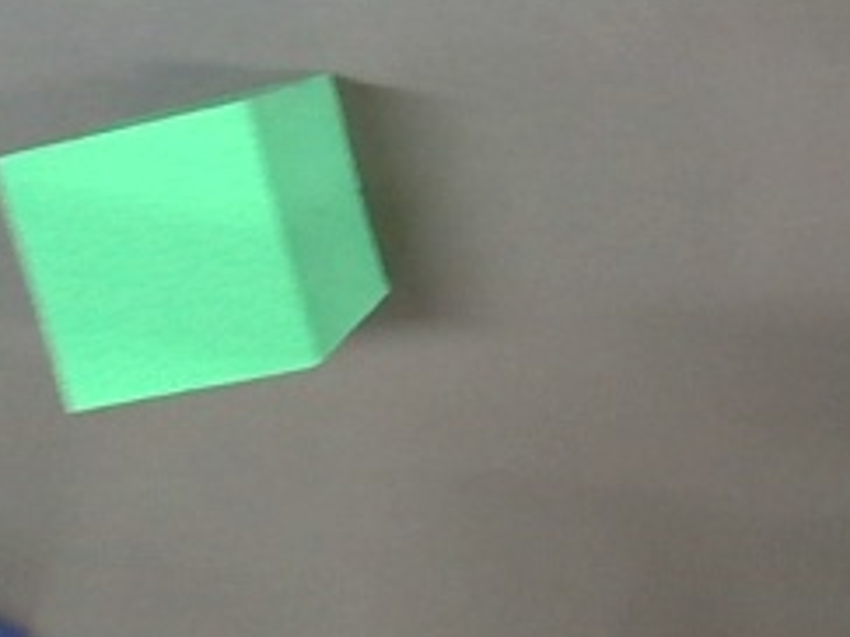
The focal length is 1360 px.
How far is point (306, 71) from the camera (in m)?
0.345
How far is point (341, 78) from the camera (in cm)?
34.4
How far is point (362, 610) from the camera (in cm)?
37.5
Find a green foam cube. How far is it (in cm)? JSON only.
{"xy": [190, 243], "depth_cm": 29.2}
